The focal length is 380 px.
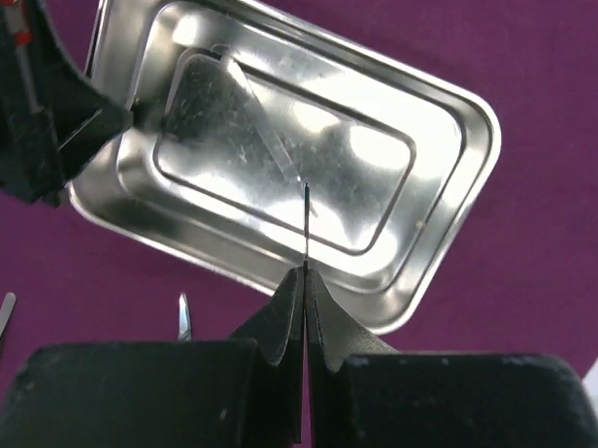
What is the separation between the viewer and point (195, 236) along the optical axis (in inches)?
11.53

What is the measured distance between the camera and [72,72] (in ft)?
0.654

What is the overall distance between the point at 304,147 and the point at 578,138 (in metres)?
0.182

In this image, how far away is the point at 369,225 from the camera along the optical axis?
278 millimetres

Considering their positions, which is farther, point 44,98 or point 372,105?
point 372,105

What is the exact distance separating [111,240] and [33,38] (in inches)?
7.18

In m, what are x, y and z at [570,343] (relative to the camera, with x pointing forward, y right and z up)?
(0.284, 0.209, -0.092)

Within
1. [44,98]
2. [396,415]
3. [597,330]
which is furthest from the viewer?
[597,330]

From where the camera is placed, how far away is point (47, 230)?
1.024ft

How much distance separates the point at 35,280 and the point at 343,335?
34.0 centimetres

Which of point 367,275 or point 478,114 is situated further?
point 367,275

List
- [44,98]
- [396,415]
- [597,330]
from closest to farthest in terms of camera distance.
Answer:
[396,415], [44,98], [597,330]

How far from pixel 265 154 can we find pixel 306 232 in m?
0.064

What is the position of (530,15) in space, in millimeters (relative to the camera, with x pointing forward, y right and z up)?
(230, 142, 128)

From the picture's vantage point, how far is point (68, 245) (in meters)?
0.314

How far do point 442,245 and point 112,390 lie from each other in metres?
0.263

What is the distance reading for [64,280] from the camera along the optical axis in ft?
1.061

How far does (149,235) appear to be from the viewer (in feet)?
0.902

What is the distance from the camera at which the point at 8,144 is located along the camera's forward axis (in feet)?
0.548

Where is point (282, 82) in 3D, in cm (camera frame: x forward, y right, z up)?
(25.9, -1.1, 9.5)

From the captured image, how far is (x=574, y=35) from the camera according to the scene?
0.755ft

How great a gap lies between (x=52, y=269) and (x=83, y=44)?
0.592 ft
